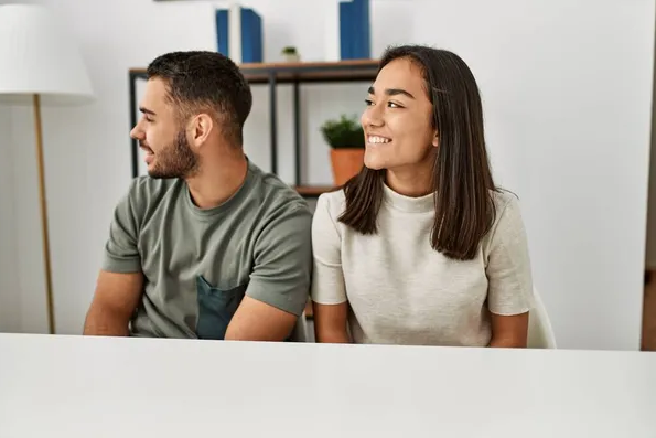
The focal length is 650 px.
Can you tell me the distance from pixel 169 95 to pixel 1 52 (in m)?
1.28

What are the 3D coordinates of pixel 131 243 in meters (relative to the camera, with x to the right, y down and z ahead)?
(-0.39, 0.05, 1.28)

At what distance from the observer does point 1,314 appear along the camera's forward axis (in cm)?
289

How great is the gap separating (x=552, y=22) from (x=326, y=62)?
2.75ft

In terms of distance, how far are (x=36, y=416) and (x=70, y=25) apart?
2686 millimetres

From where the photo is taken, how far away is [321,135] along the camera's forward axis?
2.66m

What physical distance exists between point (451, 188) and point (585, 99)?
1.49 meters

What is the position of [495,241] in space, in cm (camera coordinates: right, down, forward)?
(29, 4, 112)

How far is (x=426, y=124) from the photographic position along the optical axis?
1.11 meters

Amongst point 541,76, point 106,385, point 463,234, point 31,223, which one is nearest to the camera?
point 106,385

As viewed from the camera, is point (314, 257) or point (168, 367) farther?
point (314, 257)

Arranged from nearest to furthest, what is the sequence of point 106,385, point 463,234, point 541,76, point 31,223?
point 106,385 < point 463,234 < point 541,76 < point 31,223

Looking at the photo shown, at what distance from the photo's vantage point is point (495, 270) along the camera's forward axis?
113 centimetres

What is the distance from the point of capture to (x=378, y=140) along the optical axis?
3.66 ft

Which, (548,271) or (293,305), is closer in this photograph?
(293,305)

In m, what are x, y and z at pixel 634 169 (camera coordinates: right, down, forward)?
(1.11, -0.18, 2.35)

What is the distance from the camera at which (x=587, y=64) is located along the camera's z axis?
92.0 inches

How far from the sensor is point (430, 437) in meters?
0.37

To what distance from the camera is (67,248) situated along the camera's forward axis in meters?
2.89

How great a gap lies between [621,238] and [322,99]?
1.27 meters

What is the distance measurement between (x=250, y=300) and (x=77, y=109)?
1988 millimetres

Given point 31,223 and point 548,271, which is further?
point 31,223

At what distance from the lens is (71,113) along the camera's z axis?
2794 millimetres
